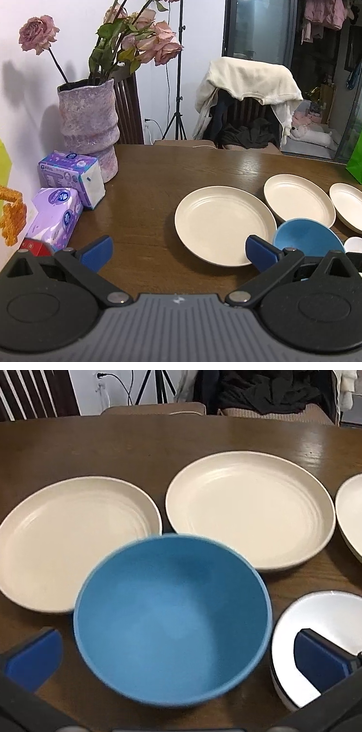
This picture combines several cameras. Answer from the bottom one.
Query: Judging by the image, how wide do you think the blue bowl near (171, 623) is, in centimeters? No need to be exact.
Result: Looks like 15cm.
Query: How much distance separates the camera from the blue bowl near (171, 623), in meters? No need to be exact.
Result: That's 0.33m.
